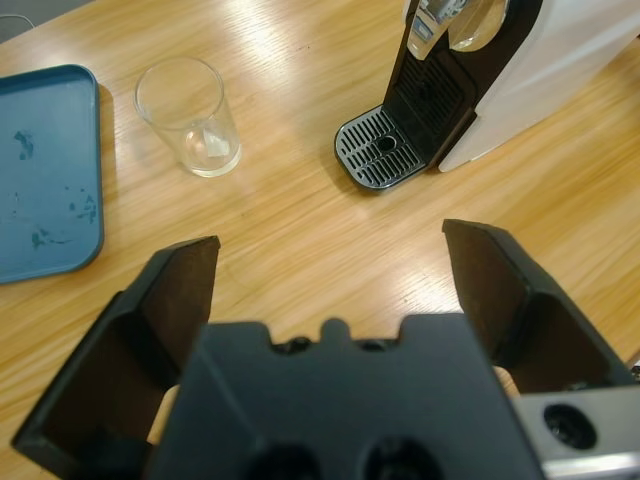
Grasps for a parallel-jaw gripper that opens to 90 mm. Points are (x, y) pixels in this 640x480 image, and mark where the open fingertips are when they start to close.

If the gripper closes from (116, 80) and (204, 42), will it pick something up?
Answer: No

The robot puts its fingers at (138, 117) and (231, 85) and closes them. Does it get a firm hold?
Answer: Yes

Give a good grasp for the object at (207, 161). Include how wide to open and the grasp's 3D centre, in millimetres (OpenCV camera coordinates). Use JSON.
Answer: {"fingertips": [[141, 131], [234, 90]], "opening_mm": 90, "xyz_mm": [-125, -134, 268]}

